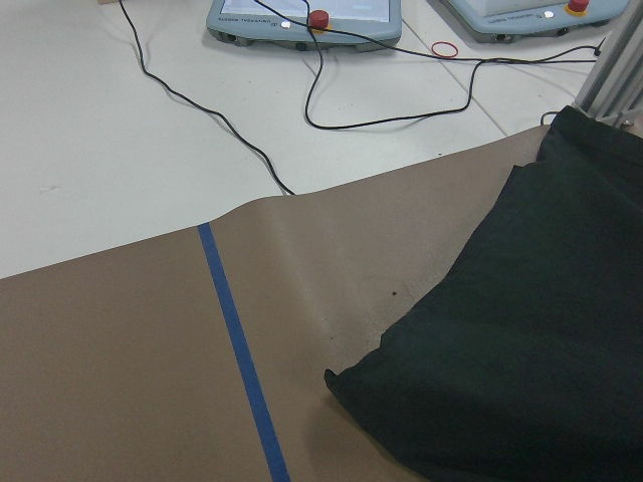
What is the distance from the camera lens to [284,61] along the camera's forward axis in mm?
700

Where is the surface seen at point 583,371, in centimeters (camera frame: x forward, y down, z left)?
(31.6, 8.7, -17.7)

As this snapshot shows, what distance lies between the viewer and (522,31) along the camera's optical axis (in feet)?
2.352

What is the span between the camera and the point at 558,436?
0.945 feet

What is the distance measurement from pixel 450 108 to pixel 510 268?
35.3cm

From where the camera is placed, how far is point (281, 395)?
0.309 m

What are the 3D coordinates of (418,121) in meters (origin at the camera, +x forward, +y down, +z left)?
(0.632, -0.166, -0.130)

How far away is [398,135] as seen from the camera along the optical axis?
61.6 centimetres

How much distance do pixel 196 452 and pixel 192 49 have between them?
2.015 feet

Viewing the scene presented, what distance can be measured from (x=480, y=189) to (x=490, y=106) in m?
0.288

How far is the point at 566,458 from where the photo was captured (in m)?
0.284

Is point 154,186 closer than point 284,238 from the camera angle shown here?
No

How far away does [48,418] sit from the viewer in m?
0.297

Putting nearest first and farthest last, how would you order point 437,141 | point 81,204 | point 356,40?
point 81,204 < point 437,141 < point 356,40

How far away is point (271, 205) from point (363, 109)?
30.6 cm

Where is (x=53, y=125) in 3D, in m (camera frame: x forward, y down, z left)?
(0.609, -0.155, 0.350)

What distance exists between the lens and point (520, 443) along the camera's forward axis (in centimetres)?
28.5

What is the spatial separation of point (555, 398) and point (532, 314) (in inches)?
2.42

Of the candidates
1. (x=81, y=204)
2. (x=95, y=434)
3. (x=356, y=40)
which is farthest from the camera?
(x=356, y=40)

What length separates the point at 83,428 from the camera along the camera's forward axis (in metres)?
0.295

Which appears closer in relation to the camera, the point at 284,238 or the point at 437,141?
the point at 284,238

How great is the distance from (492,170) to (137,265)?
12.63 inches

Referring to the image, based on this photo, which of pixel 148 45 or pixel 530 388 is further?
pixel 148 45
